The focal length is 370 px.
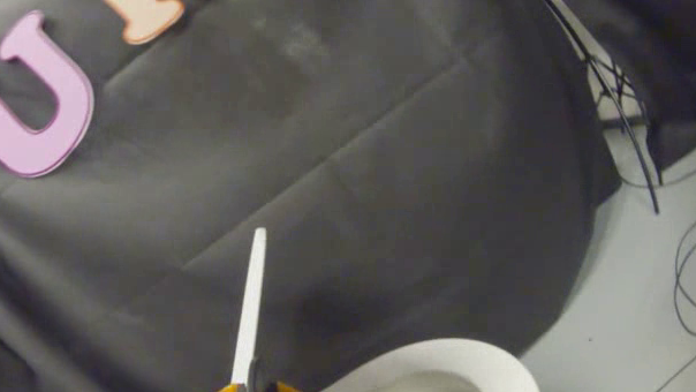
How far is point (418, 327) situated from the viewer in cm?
67.7

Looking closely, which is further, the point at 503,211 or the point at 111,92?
the point at 503,211

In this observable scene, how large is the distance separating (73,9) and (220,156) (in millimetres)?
458

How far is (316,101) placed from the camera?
589 millimetres

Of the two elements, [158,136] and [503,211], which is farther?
[503,211]

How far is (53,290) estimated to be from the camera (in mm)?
502

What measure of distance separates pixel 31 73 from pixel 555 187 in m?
1.085

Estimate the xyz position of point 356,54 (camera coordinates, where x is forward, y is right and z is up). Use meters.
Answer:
(0.595, 0.027, 0.275)

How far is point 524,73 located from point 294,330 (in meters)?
0.738

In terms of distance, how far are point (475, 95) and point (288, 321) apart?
585 mm

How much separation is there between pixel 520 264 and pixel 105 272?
32.10 inches

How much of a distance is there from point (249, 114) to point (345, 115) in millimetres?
155

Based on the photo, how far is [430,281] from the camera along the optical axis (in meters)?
0.669

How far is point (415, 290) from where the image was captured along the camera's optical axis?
665 mm

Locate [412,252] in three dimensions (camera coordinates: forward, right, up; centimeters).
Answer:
(65.3, 11.9, -11.1)

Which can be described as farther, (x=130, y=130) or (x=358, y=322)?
(x=358, y=322)

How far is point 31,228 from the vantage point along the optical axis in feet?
1.619

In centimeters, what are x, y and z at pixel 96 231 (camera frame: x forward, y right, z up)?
(52.8, -42.6, -6.5)

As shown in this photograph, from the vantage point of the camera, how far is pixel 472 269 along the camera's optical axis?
0.688m

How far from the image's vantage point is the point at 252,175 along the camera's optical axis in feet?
1.900

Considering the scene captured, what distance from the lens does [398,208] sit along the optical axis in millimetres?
637
